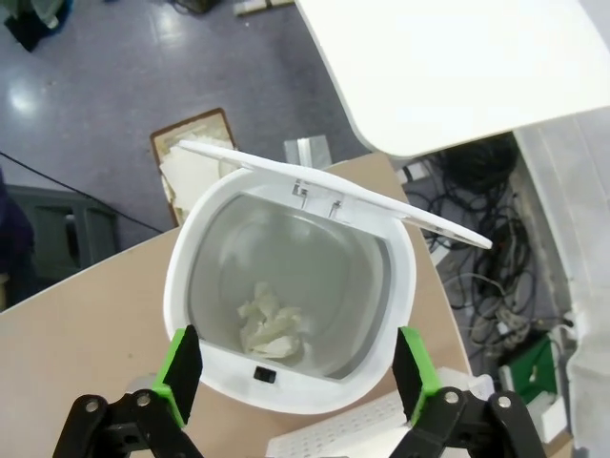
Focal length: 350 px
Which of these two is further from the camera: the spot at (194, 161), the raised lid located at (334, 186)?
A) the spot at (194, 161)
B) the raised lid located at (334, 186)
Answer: A
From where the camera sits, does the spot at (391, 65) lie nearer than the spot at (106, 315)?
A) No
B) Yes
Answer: A
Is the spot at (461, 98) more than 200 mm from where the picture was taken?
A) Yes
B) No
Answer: A
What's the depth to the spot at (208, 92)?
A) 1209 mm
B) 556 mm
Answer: A
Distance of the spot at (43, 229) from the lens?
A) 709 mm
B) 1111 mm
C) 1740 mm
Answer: A
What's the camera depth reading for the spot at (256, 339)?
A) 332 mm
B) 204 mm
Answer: B
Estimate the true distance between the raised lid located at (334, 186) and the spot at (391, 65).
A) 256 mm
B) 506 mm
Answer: A
